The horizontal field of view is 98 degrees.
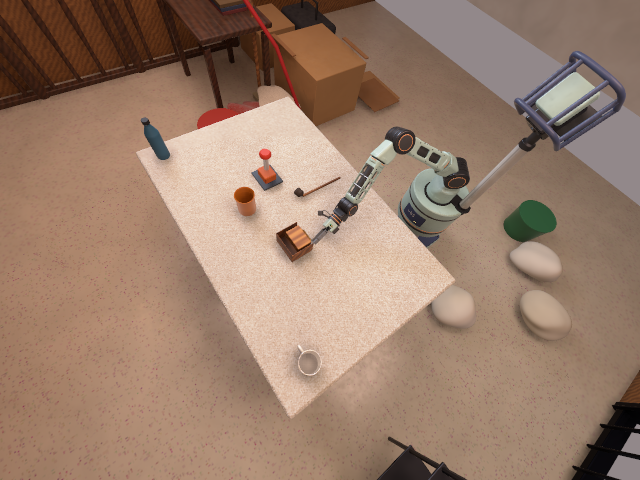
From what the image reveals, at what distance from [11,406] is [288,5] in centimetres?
435.0

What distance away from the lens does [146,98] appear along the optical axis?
2.799 m

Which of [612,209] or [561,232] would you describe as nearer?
[561,232]

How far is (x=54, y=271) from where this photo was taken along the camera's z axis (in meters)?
1.969

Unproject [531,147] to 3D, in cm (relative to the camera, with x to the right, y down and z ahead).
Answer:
(86.1, -37.6, 113.6)

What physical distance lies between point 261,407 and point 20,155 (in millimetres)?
2848

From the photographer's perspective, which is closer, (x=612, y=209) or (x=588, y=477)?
(x=588, y=477)

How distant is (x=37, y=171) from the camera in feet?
7.551

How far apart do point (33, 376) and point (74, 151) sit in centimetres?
180.4

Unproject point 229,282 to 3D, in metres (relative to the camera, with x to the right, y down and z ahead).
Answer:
(-0.410, 0.193, 1.265)

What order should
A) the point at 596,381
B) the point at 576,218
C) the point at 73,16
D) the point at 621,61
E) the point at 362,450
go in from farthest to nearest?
the point at 621,61 → the point at 576,218 → the point at 73,16 → the point at 596,381 → the point at 362,450

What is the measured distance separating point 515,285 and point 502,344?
537mm

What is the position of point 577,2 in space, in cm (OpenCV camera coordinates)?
(331.5, -305.7, 359.1)

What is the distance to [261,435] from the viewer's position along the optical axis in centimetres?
168.6

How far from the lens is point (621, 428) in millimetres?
1755

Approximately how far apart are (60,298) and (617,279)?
4.442 m

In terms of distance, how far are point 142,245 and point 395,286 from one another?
74.53 inches

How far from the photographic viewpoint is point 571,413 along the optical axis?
6.363 feet

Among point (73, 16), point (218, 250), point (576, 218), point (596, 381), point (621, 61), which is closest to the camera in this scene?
point (218, 250)

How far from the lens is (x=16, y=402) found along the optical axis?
1.625 metres

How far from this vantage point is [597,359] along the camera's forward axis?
2131mm

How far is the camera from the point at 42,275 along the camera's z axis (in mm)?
1949

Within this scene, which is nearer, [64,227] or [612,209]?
[64,227]
